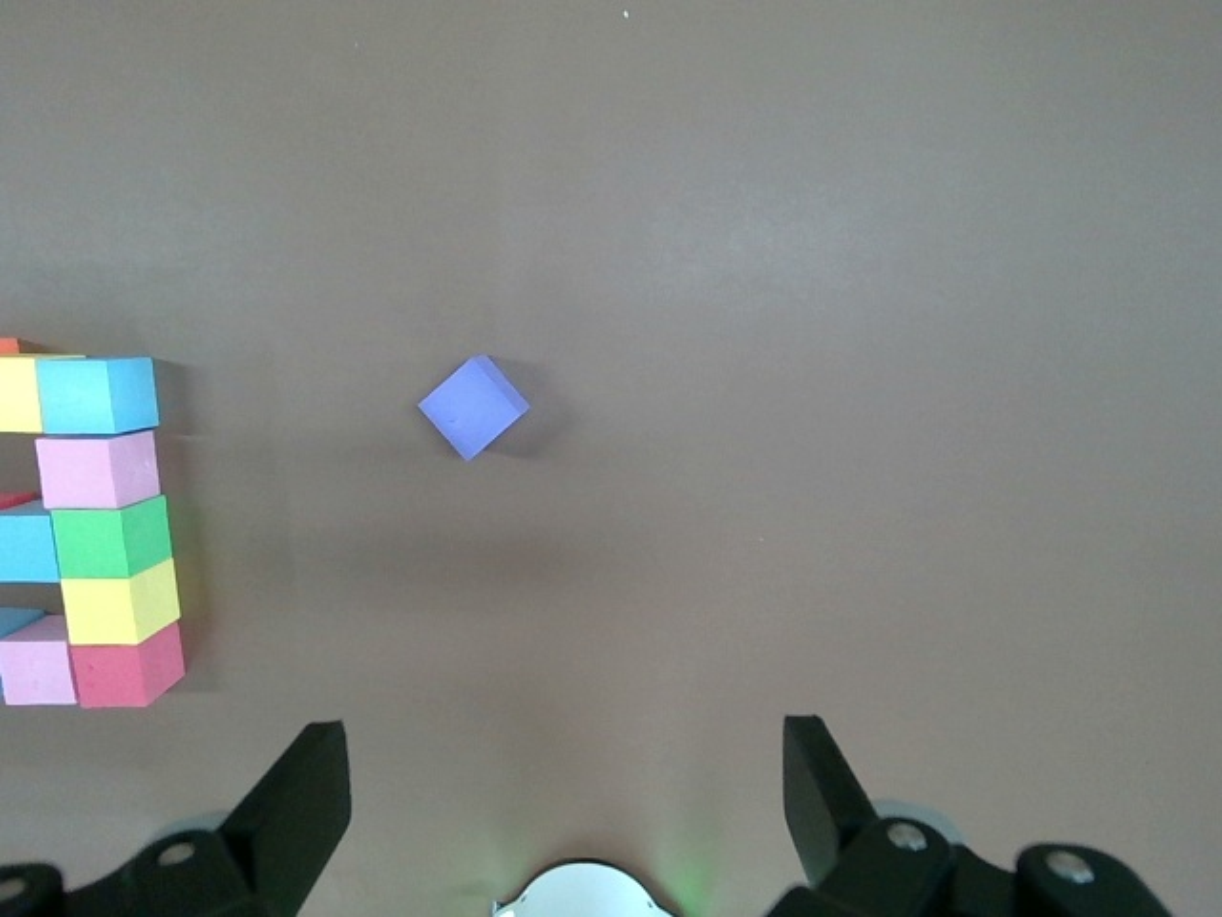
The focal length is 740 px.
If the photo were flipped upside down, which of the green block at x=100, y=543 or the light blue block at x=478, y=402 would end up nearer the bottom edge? the light blue block
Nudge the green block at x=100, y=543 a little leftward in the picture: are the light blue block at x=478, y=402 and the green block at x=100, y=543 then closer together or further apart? further apart
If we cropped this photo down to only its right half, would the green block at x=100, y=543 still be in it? no
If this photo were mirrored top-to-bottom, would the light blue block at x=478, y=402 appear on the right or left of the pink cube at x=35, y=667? right
